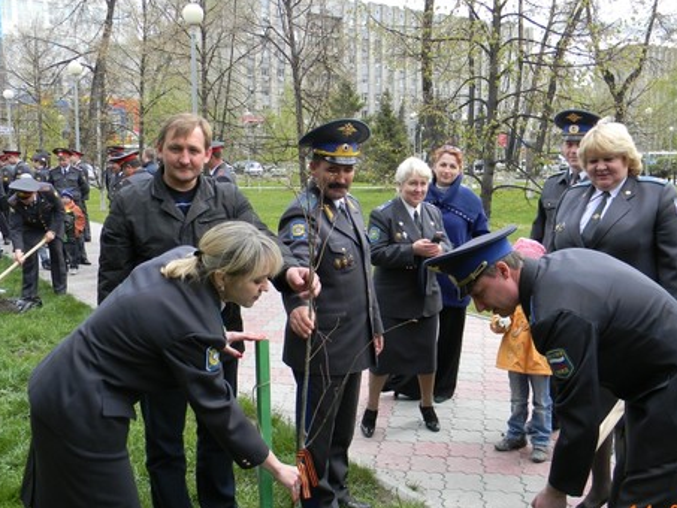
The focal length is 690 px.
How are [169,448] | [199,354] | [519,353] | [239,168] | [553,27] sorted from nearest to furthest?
[199,354], [169,448], [519,353], [553,27], [239,168]

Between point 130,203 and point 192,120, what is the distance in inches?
18.5

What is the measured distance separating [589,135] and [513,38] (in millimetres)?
5551

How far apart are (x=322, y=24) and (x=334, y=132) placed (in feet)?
30.9

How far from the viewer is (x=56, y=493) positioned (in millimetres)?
2271

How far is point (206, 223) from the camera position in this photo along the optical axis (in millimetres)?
3215

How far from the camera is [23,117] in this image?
34.6 m

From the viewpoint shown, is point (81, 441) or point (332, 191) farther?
point (332, 191)

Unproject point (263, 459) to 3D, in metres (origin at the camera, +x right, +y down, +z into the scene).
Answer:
(-0.24, 0.68, 2.27)

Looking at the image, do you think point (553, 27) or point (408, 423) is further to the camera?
point (553, 27)

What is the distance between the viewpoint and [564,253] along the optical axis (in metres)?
2.19

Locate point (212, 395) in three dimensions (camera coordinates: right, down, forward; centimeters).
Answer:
(-40, 46, 224)

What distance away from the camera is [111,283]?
3.20 metres

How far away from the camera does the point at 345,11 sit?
34.4 ft

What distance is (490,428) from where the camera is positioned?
478cm

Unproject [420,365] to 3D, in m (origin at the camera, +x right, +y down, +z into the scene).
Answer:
(0.54, 0.73, 4.51)

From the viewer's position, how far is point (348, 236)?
11.2ft

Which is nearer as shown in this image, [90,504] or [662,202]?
[90,504]

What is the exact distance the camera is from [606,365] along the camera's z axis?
6.92 ft

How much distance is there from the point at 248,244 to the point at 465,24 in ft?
23.2

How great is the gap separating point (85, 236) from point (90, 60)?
11.6 meters

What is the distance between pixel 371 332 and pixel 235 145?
979cm

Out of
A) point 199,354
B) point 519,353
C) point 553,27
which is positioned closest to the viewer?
point 199,354
